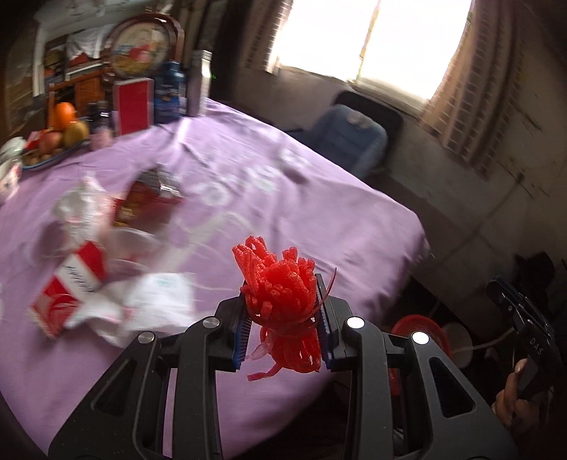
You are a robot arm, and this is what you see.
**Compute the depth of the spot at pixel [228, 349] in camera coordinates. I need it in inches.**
2.6 inches

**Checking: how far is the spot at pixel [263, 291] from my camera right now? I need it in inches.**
3.6 inches

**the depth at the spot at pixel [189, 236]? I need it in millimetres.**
242 millimetres

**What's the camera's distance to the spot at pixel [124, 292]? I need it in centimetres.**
16.7 centimetres

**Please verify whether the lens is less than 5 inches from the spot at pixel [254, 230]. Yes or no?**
no

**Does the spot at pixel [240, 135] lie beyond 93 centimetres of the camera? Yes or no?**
no

